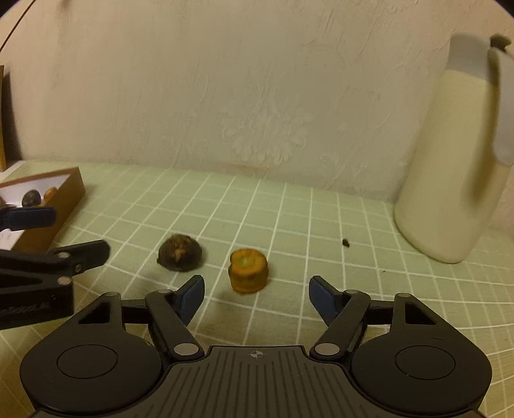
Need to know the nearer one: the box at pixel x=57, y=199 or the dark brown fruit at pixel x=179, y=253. The dark brown fruit.
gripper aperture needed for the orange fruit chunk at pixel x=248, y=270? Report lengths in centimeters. 3.3 cm.
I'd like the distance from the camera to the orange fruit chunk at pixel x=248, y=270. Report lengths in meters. 0.188 m.
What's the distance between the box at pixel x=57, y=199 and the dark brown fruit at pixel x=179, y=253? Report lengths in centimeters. 20.5 cm.
